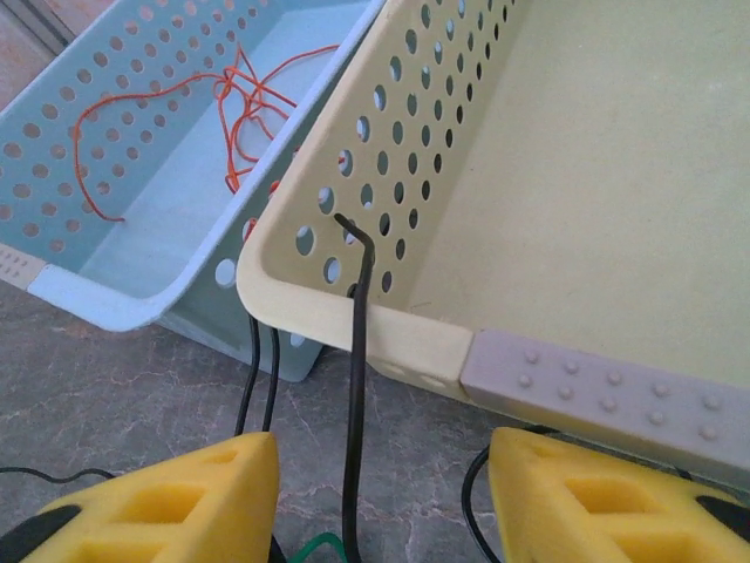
The yellow basket near (434, 352) sits 2.5 centimeters from the gripper's fingertips.
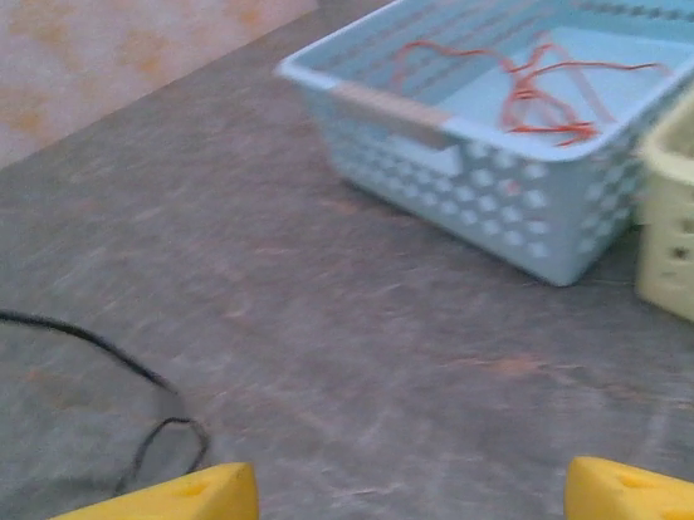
The blue basket near (415, 119) sits 16.6 centimeters from the gripper's fingertips.
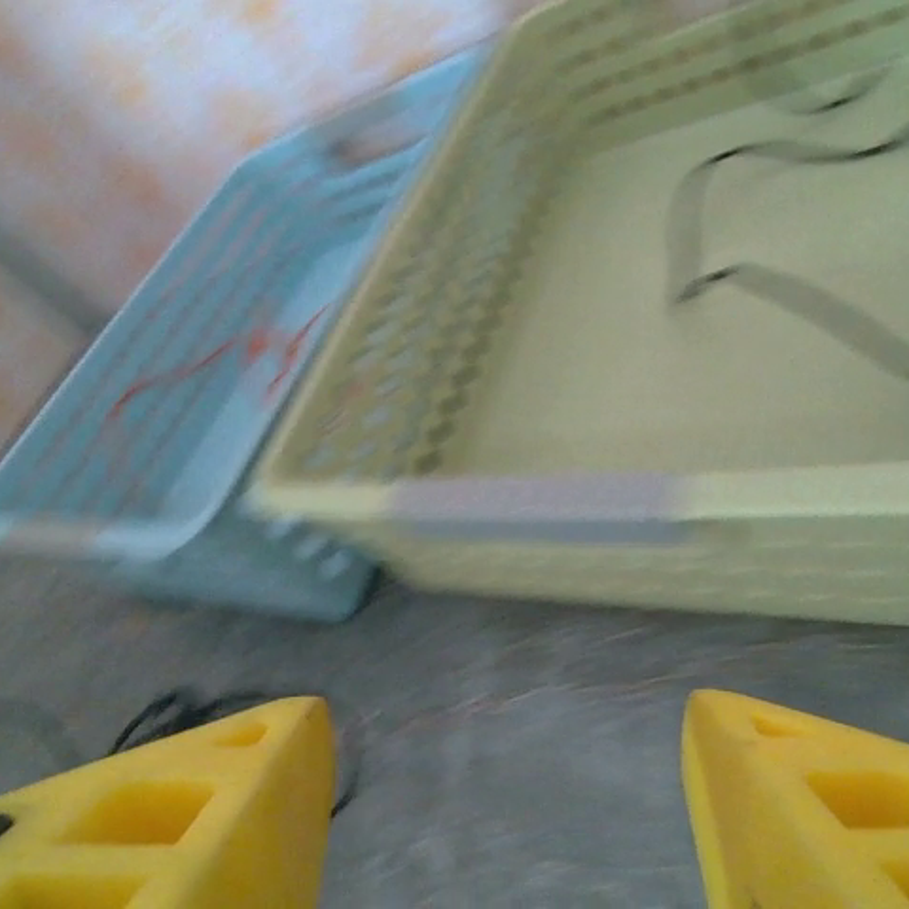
The green basket near (533, 502) sits 7.6 centimeters from the gripper's fingertips.
